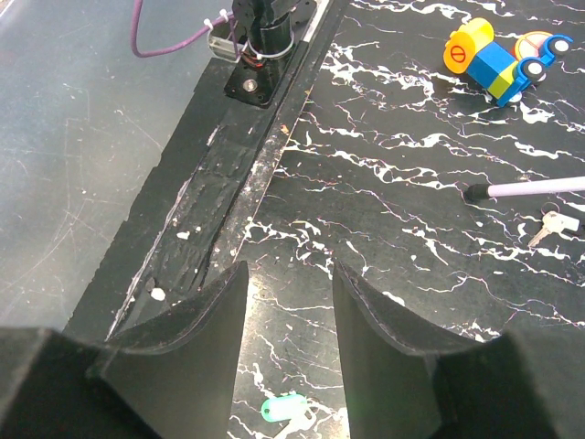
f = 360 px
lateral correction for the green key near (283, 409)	Left by 0.3 inches
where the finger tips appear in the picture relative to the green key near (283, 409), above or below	Above
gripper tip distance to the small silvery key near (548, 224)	15.9 inches
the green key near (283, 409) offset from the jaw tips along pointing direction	0.5 inches
